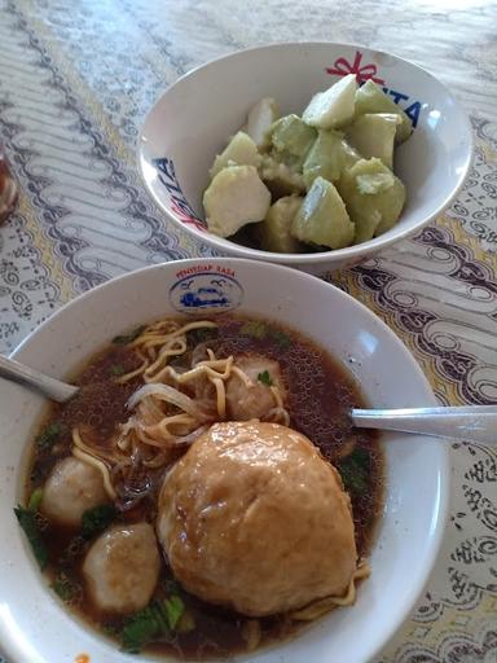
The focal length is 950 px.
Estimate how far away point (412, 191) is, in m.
0.504
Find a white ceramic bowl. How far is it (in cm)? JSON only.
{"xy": [294, 84], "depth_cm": 55.7}
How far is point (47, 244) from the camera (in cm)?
54.3
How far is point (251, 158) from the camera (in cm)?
51.1
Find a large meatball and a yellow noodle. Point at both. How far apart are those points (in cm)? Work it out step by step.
Large meatball: at (258, 519), depth ≈ 36.1 cm
Yellow noodle: at (333, 600), depth ≈ 37.7 cm
Offset in the image plane ≈ 4.6 cm
Depth offset = 37.7 − 36.1 = 1.6 cm
Total distance = √(offset in the image plane² + depth offset²) = √(4.6² + 1.6²) = 4.9 cm
